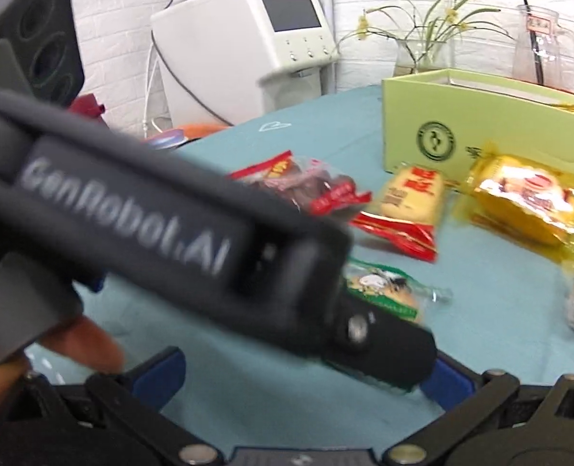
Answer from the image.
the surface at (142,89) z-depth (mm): 984
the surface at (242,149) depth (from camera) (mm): 444
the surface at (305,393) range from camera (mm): 145
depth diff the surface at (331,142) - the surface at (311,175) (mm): 165
